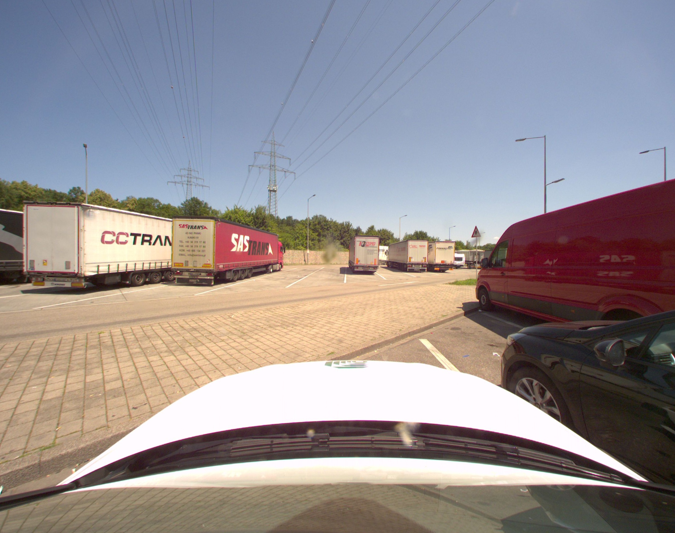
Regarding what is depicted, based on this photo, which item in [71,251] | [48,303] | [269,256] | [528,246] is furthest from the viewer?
[269,256]

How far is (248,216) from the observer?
44768mm

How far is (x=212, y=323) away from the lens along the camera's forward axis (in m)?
5.88

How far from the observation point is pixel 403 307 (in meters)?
7.86

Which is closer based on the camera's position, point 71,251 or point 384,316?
point 384,316

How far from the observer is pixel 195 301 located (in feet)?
33.4

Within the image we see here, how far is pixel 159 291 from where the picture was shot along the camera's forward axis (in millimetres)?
13348

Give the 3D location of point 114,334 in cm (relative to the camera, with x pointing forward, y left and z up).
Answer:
(505, 421, -126)

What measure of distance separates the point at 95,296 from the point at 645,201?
1710 cm

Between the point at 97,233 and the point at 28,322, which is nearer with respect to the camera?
the point at 28,322

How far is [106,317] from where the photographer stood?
7.41 metres

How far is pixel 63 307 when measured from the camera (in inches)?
375

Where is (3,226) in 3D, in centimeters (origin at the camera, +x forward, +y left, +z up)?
(1389, 1737, 204)

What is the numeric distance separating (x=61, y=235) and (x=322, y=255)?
41271 mm

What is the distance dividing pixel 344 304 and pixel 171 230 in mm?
14622

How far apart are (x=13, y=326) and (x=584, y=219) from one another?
12.3 m

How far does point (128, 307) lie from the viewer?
916 centimetres

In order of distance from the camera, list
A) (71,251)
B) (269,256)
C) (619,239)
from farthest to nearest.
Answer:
(269,256), (71,251), (619,239)

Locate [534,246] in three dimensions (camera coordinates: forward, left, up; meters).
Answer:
(5.63, -4.31, 0.43)

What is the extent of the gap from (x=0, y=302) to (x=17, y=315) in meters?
3.85

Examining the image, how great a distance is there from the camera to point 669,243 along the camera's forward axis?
3106mm

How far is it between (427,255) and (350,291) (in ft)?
70.1
